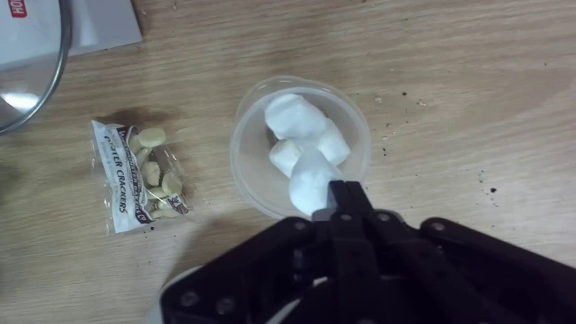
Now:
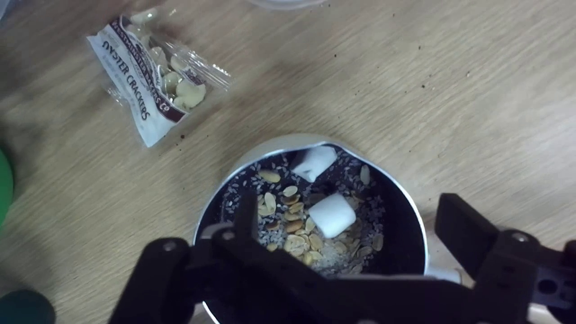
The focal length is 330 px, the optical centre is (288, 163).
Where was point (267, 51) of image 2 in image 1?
hidden
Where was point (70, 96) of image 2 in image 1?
[58, 159]
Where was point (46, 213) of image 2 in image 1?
[2, 239]
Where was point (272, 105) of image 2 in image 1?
[241, 234]
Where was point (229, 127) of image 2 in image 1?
[196, 237]
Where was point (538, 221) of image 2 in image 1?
out of view
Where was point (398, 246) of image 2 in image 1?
out of view
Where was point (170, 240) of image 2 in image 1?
on the gripper
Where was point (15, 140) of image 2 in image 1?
out of view
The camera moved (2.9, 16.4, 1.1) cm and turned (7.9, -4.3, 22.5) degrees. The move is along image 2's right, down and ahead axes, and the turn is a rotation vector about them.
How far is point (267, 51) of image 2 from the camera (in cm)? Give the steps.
In image 1: hidden, so can't triangulate
Depth by eye ≈ 27.3 cm
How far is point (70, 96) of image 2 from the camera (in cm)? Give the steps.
In image 1: (58, 159)
Lens distortion: small
With the camera's turn undone = (58, 159) rotated by (-7.9, 4.3, -22.5) degrees = (111, 285)
Parallax in y = 285 - 96 = 189 px
Pixels from centre = 285 - 163 = 122 px
Depth = (focal length × move down - pixels from centre × move ahead) / parallax = (330 × 16.4 - 122 × 1.1) / 189 = (5412 - 134.2) / 189 = 5277.8 / 189 = 27.9 cm
